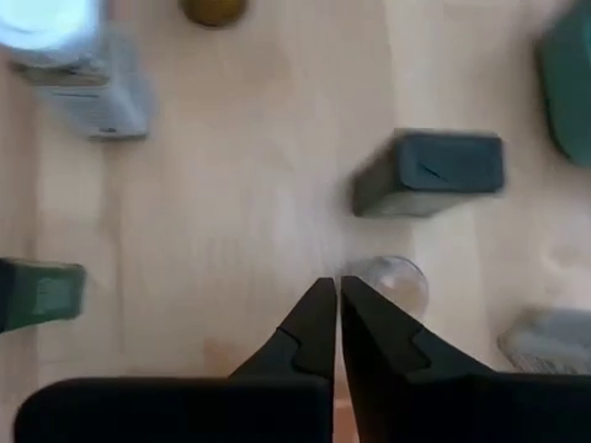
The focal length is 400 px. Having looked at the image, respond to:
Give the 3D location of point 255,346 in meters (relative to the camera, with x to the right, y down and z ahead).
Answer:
(-0.025, 0.077, 0.244)

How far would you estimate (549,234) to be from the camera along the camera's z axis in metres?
0.28

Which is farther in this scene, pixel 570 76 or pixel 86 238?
pixel 570 76

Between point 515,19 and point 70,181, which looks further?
point 515,19

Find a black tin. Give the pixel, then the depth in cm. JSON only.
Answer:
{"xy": [431, 171], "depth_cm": 18.7}

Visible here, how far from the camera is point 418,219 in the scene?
0.27 meters

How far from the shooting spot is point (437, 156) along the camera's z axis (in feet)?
0.62

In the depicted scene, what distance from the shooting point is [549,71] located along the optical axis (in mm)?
281

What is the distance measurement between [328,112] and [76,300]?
19.6 cm

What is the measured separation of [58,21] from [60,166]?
0.380 feet

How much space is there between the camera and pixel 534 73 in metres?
0.30

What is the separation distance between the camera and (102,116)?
8.30 inches

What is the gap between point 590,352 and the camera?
0.20 metres

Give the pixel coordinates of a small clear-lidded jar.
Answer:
(395, 282)

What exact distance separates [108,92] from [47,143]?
0.284 ft

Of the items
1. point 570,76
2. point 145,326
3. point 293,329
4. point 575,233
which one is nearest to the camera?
point 293,329

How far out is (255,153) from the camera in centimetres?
26.1

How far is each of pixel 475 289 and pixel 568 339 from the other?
0.202ft

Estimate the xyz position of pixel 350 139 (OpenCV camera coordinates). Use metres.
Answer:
(0.037, -0.056, 0.271)
